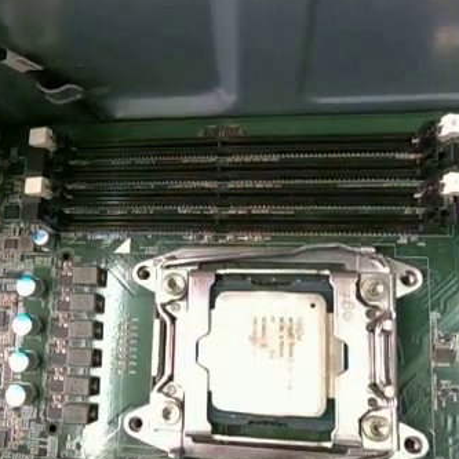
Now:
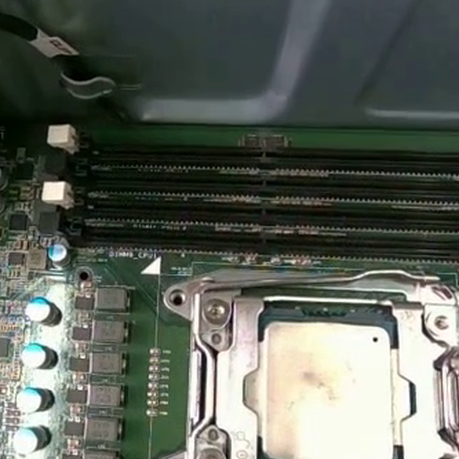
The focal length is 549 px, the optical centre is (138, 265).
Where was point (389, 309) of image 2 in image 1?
[328, 278]
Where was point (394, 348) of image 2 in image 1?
[330, 312]
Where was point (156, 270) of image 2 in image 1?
[126, 250]
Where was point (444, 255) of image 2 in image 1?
[383, 228]
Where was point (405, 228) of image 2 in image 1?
[348, 204]
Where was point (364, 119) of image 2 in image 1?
[311, 106]
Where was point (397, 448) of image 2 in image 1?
[330, 400]
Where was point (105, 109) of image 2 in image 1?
[83, 110]
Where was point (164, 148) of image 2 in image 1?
[133, 142]
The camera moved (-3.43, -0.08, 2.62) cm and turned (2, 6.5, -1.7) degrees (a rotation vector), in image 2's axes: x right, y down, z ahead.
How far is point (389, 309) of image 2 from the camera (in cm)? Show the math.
Match in image 1: (328, 278)
Lens distortion: small
Corrected for the turn = (328, 278) rotated by (-2, -6.5, 1.7) degrees = (260, 301)
Disparity in x = 260 − 389 = -129 px
Pixels from centre = 260 − 138 = 122 px
Depth = (focal length × move right − pixels from centre × move ahead) ÷ disparity = (549 × (-3.43) − 122 × 2.62) ÷ (-129) = (-1883.07 − 319.64) ÷ (-129) = -2202.71 ÷ (-129) = 17.1 cm
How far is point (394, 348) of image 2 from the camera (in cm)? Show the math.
Match in image 1: (330, 312)
Lens distortion: small
Corrected for the turn = (330, 312) rotated by (-2, -6.5, 1.7) degrees = (261, 334)
Disparity in x = 261 − 394 = -133 px
Pixels from centre = 261 − 138 = 123 px
Depth = (focal length × move right − pixels from centre × move ahead) ÷ disparity = (549 × (-3.43) − 123 × 2.62) ÷ (-133) = (-1883.07 − 322.26) ÷ (-133) = -2205.33 ÷ (-133) = 16.6 cm
